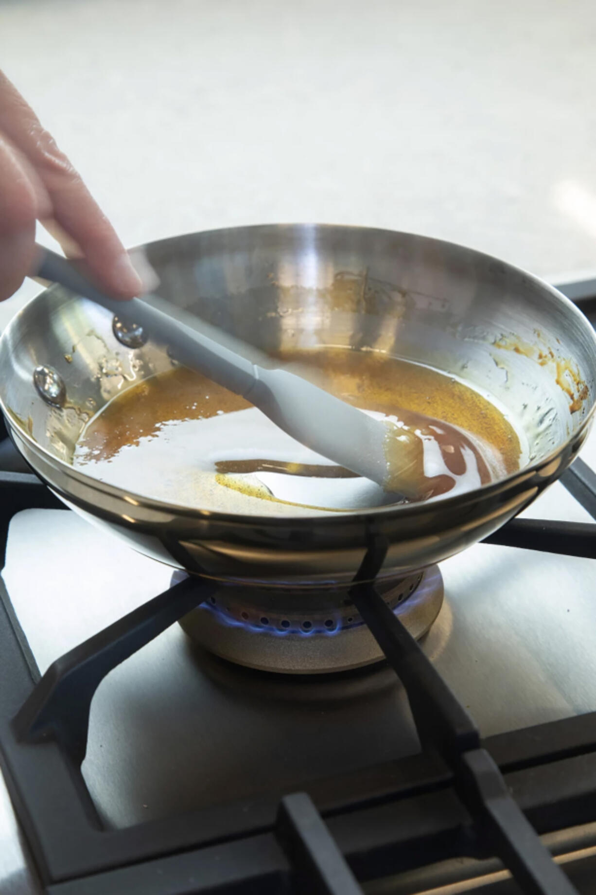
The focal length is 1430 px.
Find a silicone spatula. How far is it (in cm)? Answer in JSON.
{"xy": [252, 380], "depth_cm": 56.6}
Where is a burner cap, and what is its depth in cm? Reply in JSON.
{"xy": [306, 625], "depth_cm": 52.0}
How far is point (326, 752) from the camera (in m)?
0.498
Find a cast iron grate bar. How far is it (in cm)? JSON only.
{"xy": [92, 667], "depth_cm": 48.2}
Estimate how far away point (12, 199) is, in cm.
49.9
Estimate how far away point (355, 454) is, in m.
0.555
